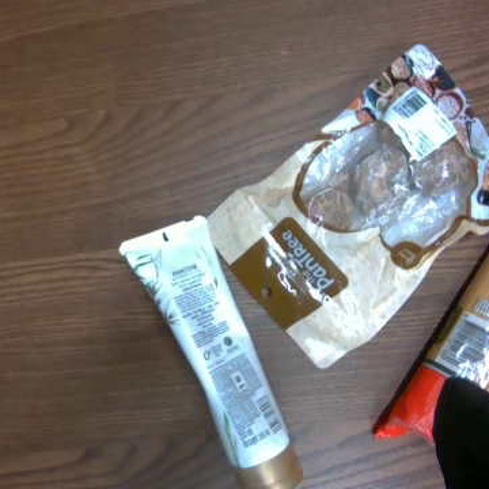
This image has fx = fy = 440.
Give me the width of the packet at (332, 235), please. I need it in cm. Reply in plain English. The span of the packet at (332, 235) from edge to edge is 13.5 cm.
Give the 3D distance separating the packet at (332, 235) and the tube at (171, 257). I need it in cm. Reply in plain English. The vector from the packet at (332, 235) to the tube at (171, 257) has a length of 12.4 cm.
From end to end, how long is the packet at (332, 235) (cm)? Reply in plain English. The object referred to as the packet at (332, 235) is roughly 21.7 cm long.
